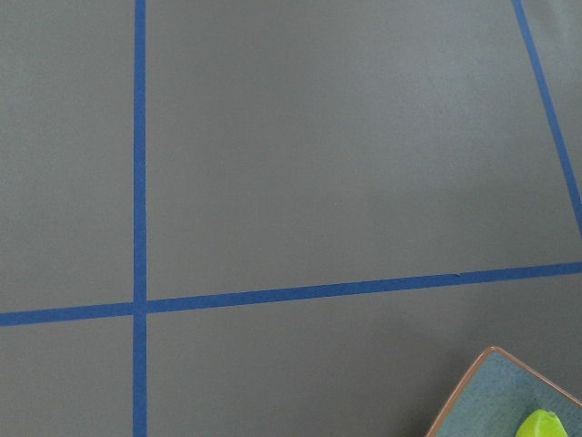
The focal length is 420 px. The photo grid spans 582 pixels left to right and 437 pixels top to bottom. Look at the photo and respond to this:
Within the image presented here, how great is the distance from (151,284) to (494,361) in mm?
261

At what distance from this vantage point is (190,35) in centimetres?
40.7

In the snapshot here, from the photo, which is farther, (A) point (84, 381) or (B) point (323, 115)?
(B) point (323, 115)

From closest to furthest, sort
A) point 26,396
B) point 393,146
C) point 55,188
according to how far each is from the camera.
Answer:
point 26,396
point 55,188
point 393,146

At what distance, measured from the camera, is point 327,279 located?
35.6 cm

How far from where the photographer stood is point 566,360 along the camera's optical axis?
358mm

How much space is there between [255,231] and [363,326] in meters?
0.120

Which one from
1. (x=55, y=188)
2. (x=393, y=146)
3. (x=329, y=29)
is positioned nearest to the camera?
(x=55, y=188)

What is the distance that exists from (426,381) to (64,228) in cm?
32.0

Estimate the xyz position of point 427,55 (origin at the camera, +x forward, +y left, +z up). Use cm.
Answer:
(42.9, -13.9, 16.8)

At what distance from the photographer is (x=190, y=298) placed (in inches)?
13.43

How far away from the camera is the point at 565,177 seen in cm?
40.7

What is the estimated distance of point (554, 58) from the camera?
44.5cm

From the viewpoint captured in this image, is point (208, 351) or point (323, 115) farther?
point (323, 115)

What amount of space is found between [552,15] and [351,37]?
0.233 metres

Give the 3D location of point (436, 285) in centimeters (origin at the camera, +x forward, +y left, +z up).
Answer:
(36.5, -12.5, -5.6)

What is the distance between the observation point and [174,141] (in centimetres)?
37.6

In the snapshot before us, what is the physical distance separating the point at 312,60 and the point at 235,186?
151mm

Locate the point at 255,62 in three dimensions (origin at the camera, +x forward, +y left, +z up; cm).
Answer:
(40.7, 3.4, 15.2)

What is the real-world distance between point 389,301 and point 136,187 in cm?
23.6

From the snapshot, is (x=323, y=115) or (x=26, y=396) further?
(x=323, y=115)

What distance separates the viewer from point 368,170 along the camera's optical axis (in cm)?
38.8

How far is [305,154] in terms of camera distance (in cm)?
38.6
